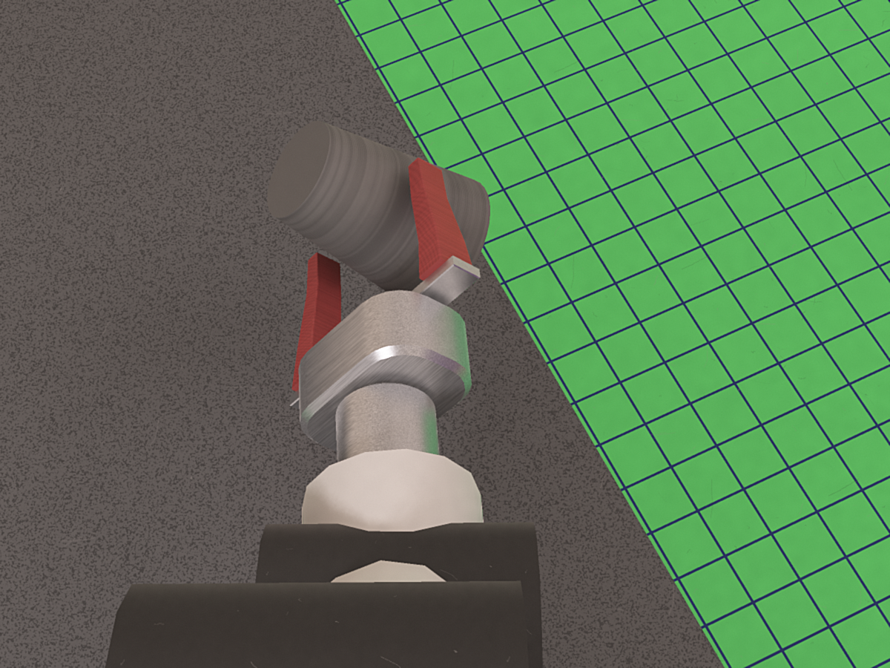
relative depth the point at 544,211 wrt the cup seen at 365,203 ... 95.1 cm
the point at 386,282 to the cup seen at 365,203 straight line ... 4.9 cm
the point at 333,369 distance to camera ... 72.7 cm
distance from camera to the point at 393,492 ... 66.0 cm
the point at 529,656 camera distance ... 60.9 cm
